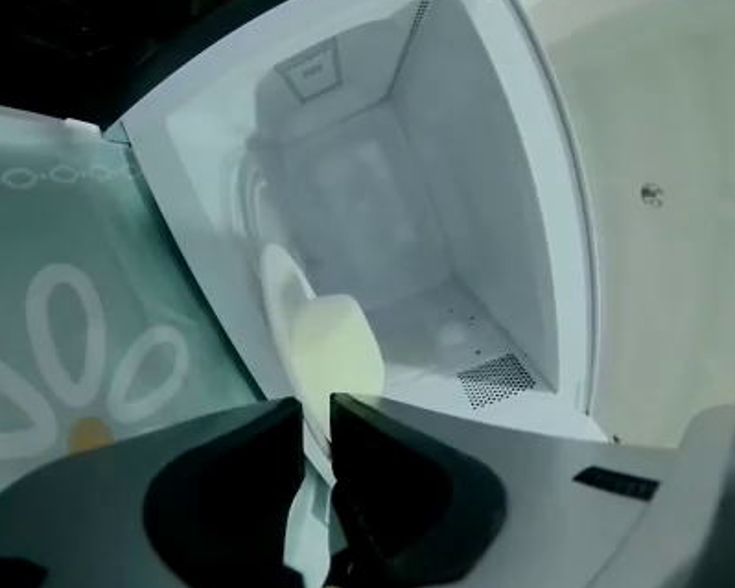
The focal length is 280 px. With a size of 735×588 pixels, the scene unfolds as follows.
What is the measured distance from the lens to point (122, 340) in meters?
0.108

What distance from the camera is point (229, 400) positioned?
0.172 m

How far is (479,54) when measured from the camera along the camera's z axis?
0.118m

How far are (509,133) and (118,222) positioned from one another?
230 mm

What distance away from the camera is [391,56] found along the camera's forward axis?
19.5 cm

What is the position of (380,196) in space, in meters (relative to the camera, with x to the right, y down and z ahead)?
(0.022, -0.143, 0.397)

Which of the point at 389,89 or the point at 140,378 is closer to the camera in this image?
the point at 140,378

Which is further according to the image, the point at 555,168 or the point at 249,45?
the point at 555,168

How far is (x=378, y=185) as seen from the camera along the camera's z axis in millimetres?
390

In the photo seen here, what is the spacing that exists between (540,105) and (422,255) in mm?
310

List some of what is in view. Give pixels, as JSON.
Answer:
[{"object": "food", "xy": [332, 343]}]

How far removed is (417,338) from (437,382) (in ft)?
0.267

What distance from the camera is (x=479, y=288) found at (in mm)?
348

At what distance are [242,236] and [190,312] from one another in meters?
0.061

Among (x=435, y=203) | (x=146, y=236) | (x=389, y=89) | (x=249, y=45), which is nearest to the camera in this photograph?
(x=249, y=45)

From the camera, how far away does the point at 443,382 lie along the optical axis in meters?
0.266

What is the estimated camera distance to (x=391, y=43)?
0.169 m

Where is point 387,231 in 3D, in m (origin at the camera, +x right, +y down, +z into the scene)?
(0.032, -0.094, 0.418)
